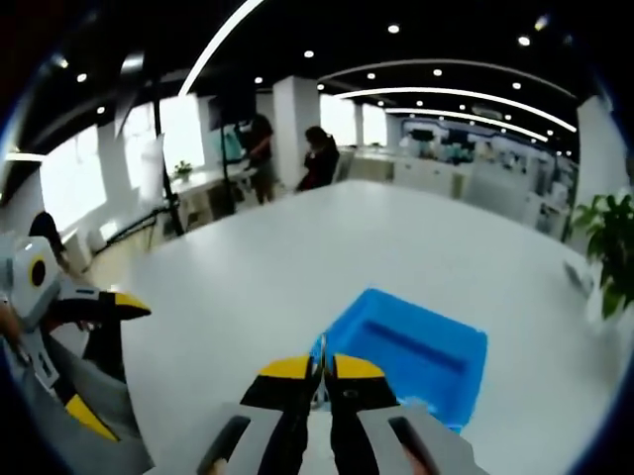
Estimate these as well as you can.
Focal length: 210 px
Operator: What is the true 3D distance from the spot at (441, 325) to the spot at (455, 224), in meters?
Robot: 0.494 m.
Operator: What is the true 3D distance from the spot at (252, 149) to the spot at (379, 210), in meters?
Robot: 2.009 m.
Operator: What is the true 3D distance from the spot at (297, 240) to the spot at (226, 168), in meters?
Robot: 1.520 m.
